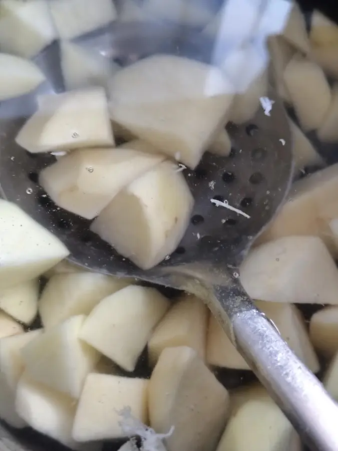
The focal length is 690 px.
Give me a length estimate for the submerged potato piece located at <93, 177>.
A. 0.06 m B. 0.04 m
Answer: B
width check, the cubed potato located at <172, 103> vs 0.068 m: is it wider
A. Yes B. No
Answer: B
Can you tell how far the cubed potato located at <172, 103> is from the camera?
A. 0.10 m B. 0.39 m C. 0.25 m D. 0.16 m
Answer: C
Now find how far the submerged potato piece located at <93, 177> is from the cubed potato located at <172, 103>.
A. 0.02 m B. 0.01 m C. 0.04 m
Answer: C
